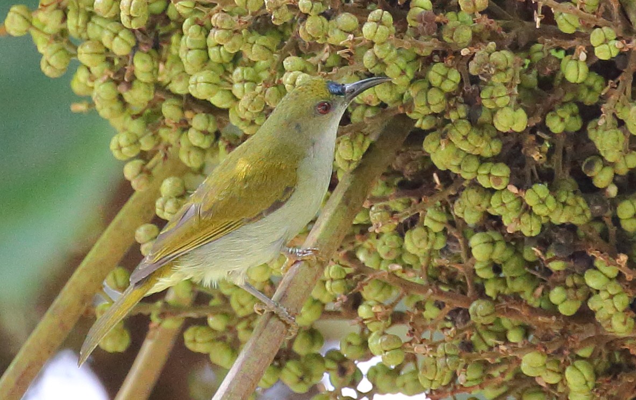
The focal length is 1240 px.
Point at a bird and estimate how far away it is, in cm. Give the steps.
Location: (246, 204)
Edge pixels: (80, 364), (373, 77)
Span in pixels = sqrt((373 - 80)^2 + (364 - 77)^2) = 410 px
True span ≈ 12.2 cm
Distance from the camera = focal length * true span / span in pixels = 1240 * 12.2 / 410 = 36.9 cm
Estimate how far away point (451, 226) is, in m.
0.32
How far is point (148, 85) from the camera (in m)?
0.34
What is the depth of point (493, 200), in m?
0.30
